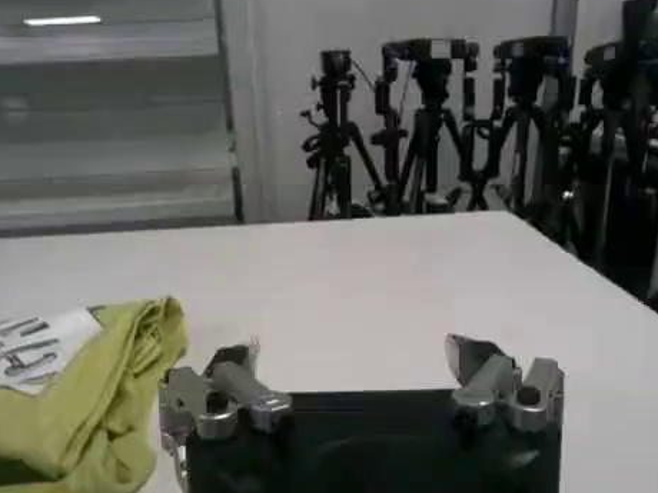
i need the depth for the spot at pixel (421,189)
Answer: 132.5 centimeters
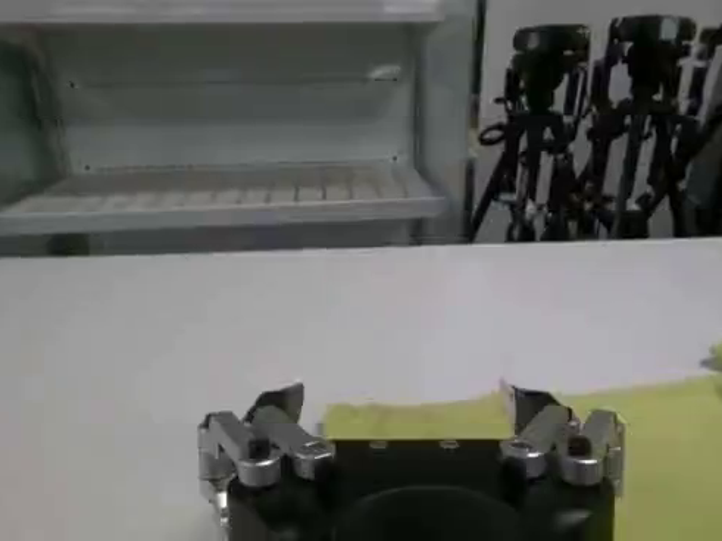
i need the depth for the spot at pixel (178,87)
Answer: 122.1 centimeters
